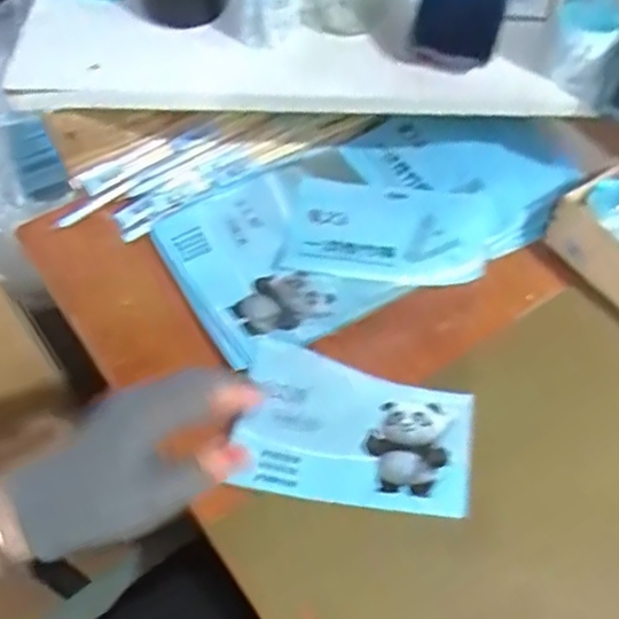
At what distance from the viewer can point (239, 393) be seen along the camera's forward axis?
1.316 ft

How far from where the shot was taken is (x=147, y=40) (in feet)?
2.270

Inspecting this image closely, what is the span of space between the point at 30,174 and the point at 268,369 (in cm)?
56.9

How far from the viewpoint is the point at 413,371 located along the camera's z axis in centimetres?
59.5

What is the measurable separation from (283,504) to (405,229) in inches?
11.89

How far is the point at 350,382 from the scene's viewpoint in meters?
0.580

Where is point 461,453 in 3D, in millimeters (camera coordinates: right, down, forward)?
(127, 122, 538)

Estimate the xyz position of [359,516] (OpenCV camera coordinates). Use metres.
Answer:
(0.040, 0.165, 0.508)

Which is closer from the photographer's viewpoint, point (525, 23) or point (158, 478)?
point (158, 478)

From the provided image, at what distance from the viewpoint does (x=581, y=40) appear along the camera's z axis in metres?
0.604

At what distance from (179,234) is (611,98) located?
420mm

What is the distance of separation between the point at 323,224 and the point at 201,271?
0.131m

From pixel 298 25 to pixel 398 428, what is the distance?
38.4 centimetres

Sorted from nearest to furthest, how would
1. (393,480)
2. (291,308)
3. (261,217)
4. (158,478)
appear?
(158,478), (393,480), (291,308), (261,217)

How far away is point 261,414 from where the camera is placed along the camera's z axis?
22.04 inches

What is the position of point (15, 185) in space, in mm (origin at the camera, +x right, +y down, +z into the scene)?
(-391, -159, 943)

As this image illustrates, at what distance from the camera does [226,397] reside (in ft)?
1.297

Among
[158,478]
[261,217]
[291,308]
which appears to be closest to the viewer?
[158,478]

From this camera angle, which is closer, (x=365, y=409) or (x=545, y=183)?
(x=365, y=409)

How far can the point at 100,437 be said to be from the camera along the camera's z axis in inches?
14.68

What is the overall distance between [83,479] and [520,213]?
482 mm

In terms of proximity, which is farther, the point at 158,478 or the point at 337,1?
the point at 337,1

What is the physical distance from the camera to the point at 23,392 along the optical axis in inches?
25.57
